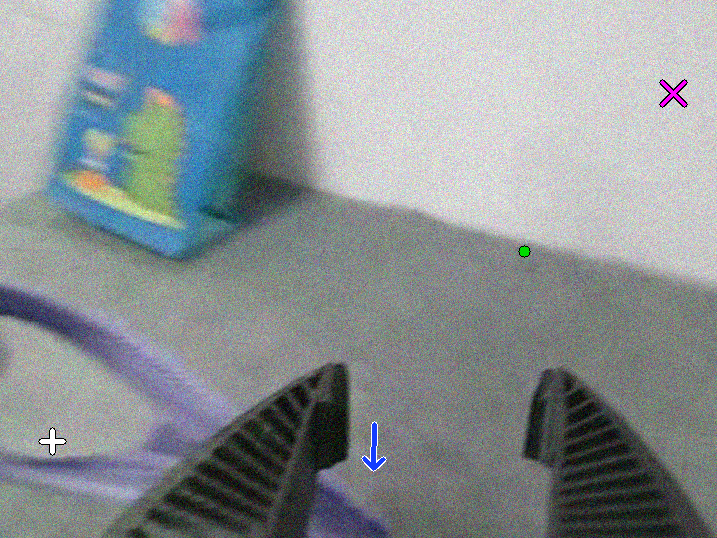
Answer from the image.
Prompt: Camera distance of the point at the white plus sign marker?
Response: About 39.0 cm from the camera.

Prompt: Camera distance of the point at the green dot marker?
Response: About 48.4 cm from the camera.

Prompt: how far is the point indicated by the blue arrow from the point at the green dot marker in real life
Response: I'd say 21.7 cm.

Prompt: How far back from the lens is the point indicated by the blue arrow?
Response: The camera is 34.7 cm from the point indicated by the blue arrow.

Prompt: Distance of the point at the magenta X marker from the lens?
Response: It's 39.6 cm away.

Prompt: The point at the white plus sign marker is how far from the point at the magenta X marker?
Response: Looks like 43.2 cm.

